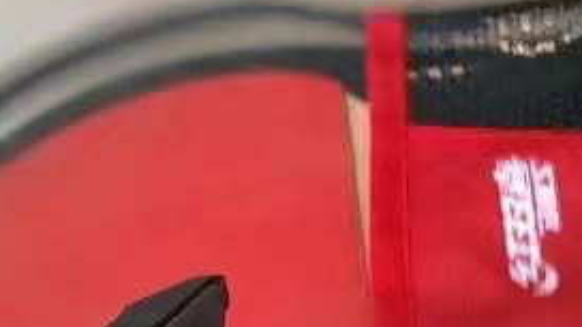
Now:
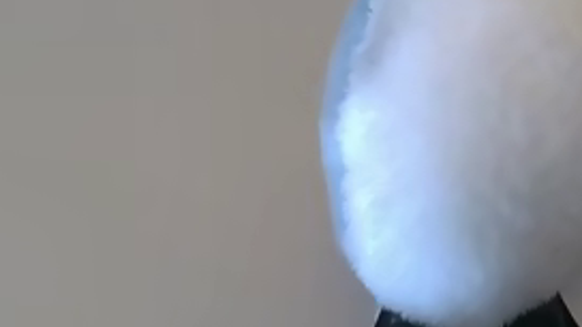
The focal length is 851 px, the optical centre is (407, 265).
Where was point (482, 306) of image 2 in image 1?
out of view
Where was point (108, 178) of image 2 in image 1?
out of view
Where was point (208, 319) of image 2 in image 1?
out of view
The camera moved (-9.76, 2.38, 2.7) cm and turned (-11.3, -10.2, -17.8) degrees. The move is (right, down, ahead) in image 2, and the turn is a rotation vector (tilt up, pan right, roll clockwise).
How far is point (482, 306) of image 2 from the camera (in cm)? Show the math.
In image 1: out of view, so can't triangulate
Depth ≈ 10.6 cm
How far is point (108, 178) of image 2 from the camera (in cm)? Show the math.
In image 1: out of view, so can't triangulate
Depth ≈ 24.0 cm
